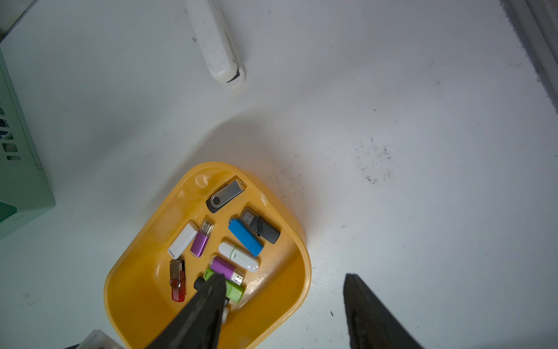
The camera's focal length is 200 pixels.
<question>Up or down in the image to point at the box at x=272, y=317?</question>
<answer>For the fingers to point right at the box at x=272, y=317, the wrist-cam view says move down.</answer>
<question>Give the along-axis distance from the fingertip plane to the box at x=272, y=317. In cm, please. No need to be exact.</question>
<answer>Counting only the direction the gripper points, the box at x=272, y=317 is ahead of the jaw tips by 6 centimetres.</answer>
